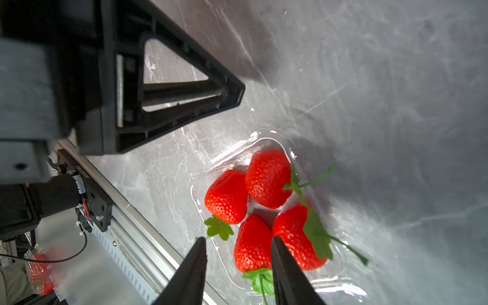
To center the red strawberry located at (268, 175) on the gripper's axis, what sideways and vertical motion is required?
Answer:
right by 19 mm / up by 21 mm
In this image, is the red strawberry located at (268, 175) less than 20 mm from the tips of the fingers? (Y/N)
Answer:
N
